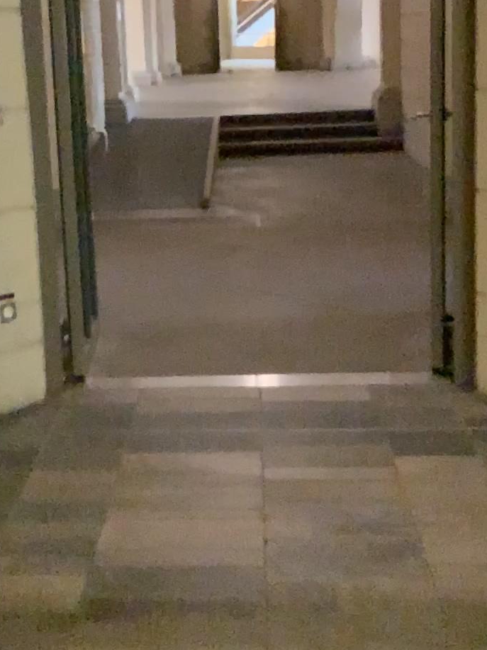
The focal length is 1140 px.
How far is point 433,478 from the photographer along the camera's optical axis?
3872 millimetres

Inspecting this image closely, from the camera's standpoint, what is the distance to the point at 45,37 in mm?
4537

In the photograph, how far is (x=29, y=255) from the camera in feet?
14.9

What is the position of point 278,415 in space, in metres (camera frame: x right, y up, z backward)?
(0.13, -0.34, -4.47)

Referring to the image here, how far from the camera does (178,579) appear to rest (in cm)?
326

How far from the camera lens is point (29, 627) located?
302 centimetres

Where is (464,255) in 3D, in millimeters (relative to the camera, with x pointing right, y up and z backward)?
(880, 280, -4592)

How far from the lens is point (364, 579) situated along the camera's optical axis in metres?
3.25

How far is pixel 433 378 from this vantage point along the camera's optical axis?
15.7 ft

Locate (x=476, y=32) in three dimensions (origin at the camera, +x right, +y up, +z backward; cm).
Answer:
(89, 112, -431)

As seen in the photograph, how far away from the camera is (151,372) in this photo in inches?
196

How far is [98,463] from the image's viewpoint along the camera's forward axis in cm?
407
